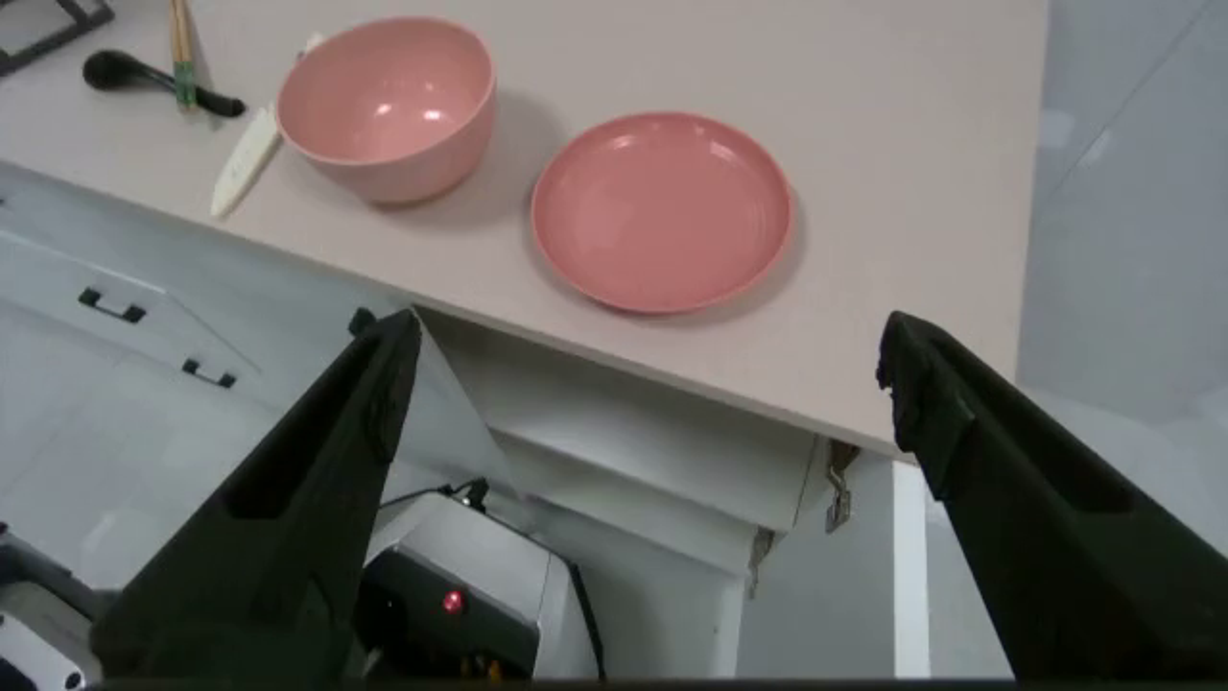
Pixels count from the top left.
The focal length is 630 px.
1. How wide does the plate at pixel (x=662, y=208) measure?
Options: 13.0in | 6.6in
6.6in
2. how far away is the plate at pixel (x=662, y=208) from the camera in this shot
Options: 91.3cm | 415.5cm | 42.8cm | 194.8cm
42.8cm
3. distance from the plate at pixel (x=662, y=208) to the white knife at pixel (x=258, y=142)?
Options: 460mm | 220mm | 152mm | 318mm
318mm
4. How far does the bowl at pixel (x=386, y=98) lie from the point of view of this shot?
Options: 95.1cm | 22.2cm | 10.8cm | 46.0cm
46.0cm
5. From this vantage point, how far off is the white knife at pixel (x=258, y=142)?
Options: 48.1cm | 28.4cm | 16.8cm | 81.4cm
48.1cm
